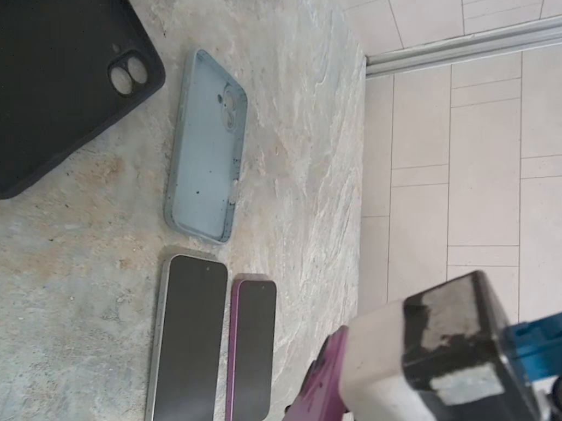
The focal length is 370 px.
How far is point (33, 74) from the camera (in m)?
0.20
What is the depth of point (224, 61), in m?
0.35
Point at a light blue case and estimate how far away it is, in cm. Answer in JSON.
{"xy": [213, 103], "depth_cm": 33.2}
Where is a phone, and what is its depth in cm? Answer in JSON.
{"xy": [191, 299], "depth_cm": 30.6}
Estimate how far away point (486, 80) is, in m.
0.73
